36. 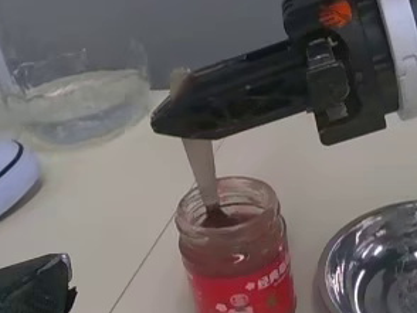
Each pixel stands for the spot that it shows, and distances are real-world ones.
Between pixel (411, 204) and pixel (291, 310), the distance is 9.7 cm.
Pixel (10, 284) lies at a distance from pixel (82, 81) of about 60.9 cm.
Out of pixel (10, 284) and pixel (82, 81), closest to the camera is pixel (10, 284).
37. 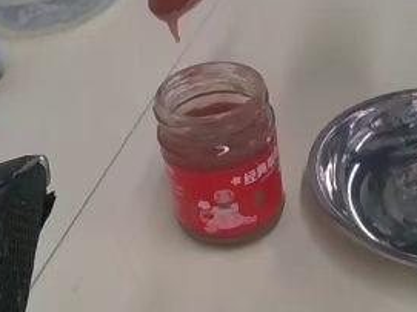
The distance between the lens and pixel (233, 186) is 27.1 cm.
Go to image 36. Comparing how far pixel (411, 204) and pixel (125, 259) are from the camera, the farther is pixel (125, 259).
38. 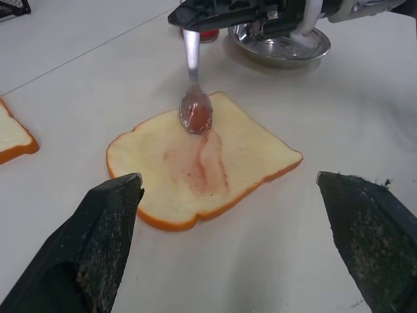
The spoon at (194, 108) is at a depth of 21.3 cm.
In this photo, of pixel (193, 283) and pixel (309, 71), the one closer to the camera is pixel (193, 283).
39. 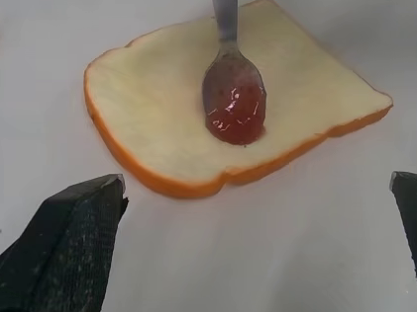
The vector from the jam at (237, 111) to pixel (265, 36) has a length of 8.1 cm.
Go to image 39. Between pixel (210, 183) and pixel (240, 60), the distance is 5.5 cm.
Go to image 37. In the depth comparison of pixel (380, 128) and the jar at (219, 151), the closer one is the jar at (219, 151).
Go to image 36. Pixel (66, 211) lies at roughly 46.3 cm from the camera.
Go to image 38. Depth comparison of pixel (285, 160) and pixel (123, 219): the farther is pixel (285, 160).
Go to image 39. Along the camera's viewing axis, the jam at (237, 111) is 16.7 cm out.
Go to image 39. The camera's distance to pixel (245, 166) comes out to 16.9 cm.
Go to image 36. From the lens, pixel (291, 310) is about 29.6 cm away.
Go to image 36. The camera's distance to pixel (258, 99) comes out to 22.7 cm.
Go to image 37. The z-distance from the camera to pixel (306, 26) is 48.1 cm.
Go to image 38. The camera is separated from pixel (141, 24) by 38.2 cm.
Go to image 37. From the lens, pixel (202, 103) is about 27.6 cm away.
